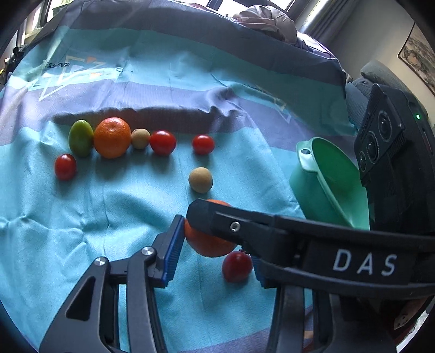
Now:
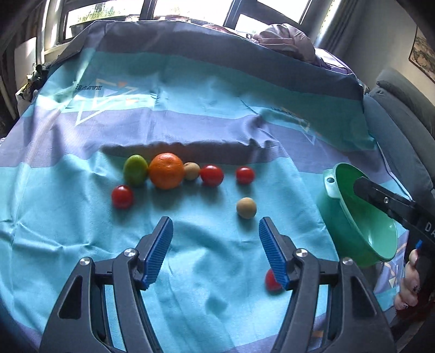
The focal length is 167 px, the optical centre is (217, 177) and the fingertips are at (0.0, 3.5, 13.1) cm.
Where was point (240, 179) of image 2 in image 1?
[196, 149]
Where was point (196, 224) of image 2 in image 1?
[139, 196]
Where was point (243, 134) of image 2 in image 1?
[206, 103]
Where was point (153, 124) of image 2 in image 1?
[110, 93]
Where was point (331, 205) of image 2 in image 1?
[306, 180]
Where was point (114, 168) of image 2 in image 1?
[62, 137]
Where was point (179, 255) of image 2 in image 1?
[117, 233]
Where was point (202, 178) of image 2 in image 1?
[151, 146]
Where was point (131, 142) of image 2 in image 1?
[82, 110]
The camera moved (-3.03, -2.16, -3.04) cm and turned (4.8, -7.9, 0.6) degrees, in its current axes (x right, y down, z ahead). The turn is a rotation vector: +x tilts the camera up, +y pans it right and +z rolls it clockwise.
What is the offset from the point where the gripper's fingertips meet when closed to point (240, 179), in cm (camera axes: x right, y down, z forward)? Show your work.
In image 1: (196, 149)
Lens distortion: small
Corrected for the turn = (196, 149) rotated by (-4.8, 7.9, -0.6) degrees = (219, 163)
Shift in x = 219 - 240 = -21 px
Pixels from centre = 219 - 217 = 2 px
Depth = (focal length × move right - pixels from centre × move ahead) / shift = (167 × (-3.03) - 2 × (-3.04)) / (-21) = (-506.01 - (-6.08)) / (-21) = -499.93 / (-21) = 23.8 cm
Right of the camera = (x - centre x) × depth / focal length = (240 - 217) × 23.8 / 167 = 3.3 cm
Down from the camera = (y - centre y) × depth / focal length = (179 - 177) × 23.8 / 167 = 0.3 cm
Offset = (right, down, depth) - fingertips = (3.3, 0.3, 23.8) - (0.0, 3.5, 13.1) = (3.3, -3.2, 10.7) cm
Between the fingers? no
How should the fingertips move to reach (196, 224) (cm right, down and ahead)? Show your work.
In image 1: (139, 196)
Lens distortion: too large to triangulate
Depth ≈ 18.4 cm
Right of the camera = (x - centre x) × depth / focal length = (196 - 217) × 18.4 / 167 = -2.3 cm
Down from the camera = (y - centre y) × depth / focal length = (224 - 177) × 18.4 / 167 = 5.2 cm
Offset = (right, down, depth) - fingertips = (-2.3, 5.2, 18.4) - (0.0, 3.5, 13.1) = (-2.3, 1.7, 5.3) cm
Between the fingers? no
